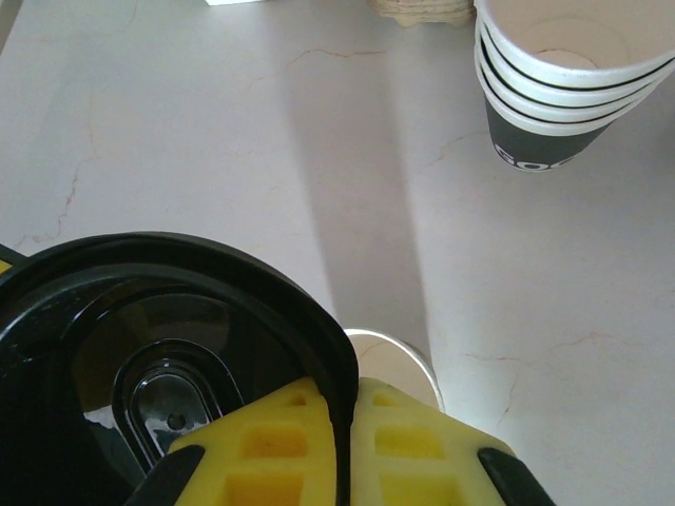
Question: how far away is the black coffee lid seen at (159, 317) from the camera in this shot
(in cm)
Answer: 10.0 centimeters

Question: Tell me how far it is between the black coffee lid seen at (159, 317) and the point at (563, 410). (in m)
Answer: 0.274 meters

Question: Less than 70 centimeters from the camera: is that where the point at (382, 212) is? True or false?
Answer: true

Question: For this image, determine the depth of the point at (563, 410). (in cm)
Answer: 27.3 centimeters

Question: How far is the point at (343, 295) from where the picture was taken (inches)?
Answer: 13.0 inches

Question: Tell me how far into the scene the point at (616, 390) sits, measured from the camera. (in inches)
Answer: 10.4 inches

